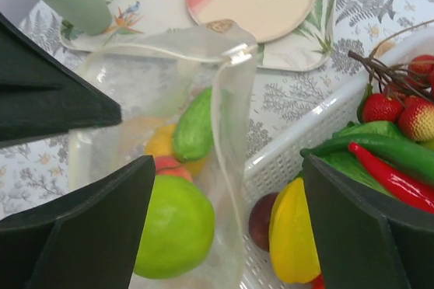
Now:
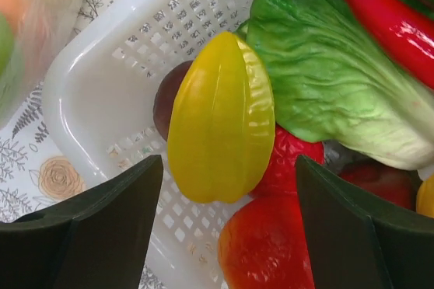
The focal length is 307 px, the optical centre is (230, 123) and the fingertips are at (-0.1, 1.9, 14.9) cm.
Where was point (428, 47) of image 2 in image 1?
[408, 188]
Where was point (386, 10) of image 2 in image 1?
[384, 170]
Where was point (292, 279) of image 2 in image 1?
out of view
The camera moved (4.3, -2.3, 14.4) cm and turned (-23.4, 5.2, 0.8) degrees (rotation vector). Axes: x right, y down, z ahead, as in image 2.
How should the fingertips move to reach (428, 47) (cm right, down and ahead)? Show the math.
Match in image 1: (408, 188)
Lens distortion: small
With the camera's turn undone = (408, 188) rotated by (23.4, -5.2, -0.8) degrees = (372, 58)
Parallax in x = 372 - 428 = -56 px
Pixels from centre = 372 - 230 = 142 px
Depth = (focal length * move right - pixels from centre * move ahead) / parallax = (307 * 4.3 - 142 * 14.4) / (-56) = (1320.1 - 2044.8) / (-56) = -724.7 / (-56) = 12.9 cm
Right of the camera = (x - centre x) * depth / focal length = (428 - 230) * 12.9 / 307 = 8.3 cm
Down from the camera = (y - centre y) * depth / focal length = (47 - 123) * 12.9 / 307 = -3.2 cm
Offset = (right, down, depth) - fingertips = (8.3, -3.2, 12.9) - (-0.1, 1.9, 14.9) = (8.4, -5.1, -2.0) cm
Between the fingers? no
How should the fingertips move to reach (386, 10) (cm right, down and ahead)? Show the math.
Match in image 1: (384, 170)
Lens distortion: small
With the camera's turn undone = (384, 170) rotated by (23.4, -5.2, -0.8) degrees = (353, 41)
Parallax in x = 353 - 386 = -33 px
Pixels from centre = 353 - 230 = 123 px
Depth = (focal length * move right - pixels from centre * move ahead) / parallax = (307 * 4.3 - 123 * 14.4) / (-33) = (1320.1 - 1771.2) / (-33) = -451.1 / (-33) = 13.7 cm
Right of the camera = (x - centre x) * depth / focal length = (386 - 230) * 13.7 / 307 = 7.0 cm
Down from the camera = (y - centre y) * depth / focal length = (10 - 123) * 13.7 / 307 = -5.0 cm
Offset = (right, down, depth) - fingertips = (7.0, -5.0, 13.7) - (-0.1, 1.9, 14.9) = (7.1, -6.9, -1.2) cm
Between the fingers? no
